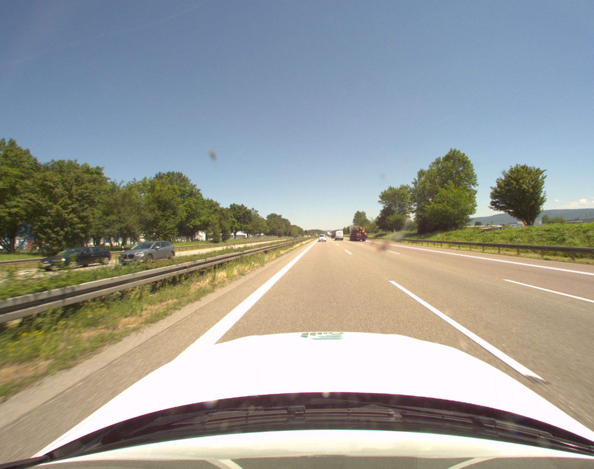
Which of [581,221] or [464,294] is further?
[581,221]

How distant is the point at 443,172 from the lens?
48107 millimetres

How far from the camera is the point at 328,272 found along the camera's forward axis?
34.7 ft

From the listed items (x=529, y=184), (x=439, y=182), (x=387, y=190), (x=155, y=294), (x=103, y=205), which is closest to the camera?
(x=155, y=294)

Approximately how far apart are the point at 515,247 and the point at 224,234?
213ft

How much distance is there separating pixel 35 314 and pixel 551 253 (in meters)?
24.0

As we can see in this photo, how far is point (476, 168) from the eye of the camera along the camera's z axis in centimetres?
4271

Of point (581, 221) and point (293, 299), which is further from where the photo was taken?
point (581, 221)

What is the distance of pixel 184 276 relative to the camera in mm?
8129

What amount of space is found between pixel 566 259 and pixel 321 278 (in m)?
14.7

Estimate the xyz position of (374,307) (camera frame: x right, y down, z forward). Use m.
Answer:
(1.60, 1.49, 5.33)

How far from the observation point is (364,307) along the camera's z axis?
5.39 metres

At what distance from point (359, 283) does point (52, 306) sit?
6693mm

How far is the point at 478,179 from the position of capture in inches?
1699

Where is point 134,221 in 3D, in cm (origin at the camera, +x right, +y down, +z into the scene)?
(-2126, -165, 3674)

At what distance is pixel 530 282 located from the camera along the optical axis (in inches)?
295

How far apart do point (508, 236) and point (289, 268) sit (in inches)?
864

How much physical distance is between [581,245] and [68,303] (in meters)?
23.3

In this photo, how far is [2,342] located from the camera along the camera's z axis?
374 cm

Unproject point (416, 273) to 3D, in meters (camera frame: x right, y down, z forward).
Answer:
(4.63, 1.48, 9.80)

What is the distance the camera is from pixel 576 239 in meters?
15.4

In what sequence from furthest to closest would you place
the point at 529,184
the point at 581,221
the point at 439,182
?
1. the point at 439,182
2. the point at 529,184
3. the point at 581,221

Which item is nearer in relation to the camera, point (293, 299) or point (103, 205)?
point (293, 299)
